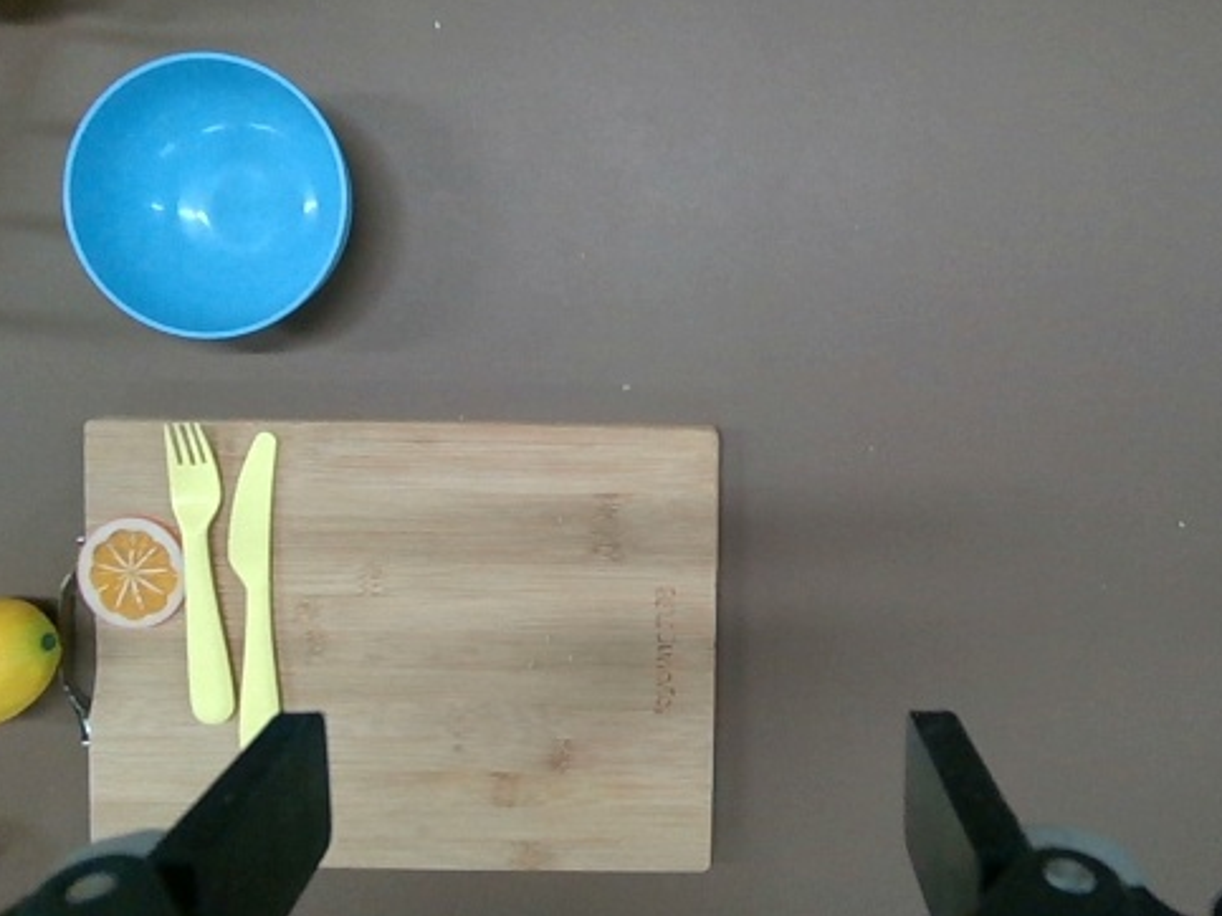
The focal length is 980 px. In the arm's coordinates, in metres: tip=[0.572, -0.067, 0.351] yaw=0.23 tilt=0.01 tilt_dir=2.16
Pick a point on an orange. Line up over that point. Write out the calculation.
Orange: pixel (130, 565)
Where the gripper would land: (665, 431)
Gap right in the picture: about -0.277 m
Gap up in the picture: about -0.061 m
Picture right, in the arm's axes = (cos(yaw), sin(yaw)) = (cos(0.23), sin(0.23)) = (0.974, 0.228)
Picture up, in the arm's axes = (-sin(yaw), cos(yaw)) = (-0.228, 0.974)
Move = gap right * picture right + gap up * picture up = -0.277 * (0.974, 0.228) + (-0.061) * (-0.228, 0.974) = (-0.256, -0.123) m
Goal = tip + move = (0.572, -0.067) + (-0.256, -0.123) = (0.316, -0.190) m
Length of the move = sqrt((-0.256)^2 + (-0.123)^2) = 0.284 m
Lined up already (within 0.02 m)? 0.284 >= 0.02, so no
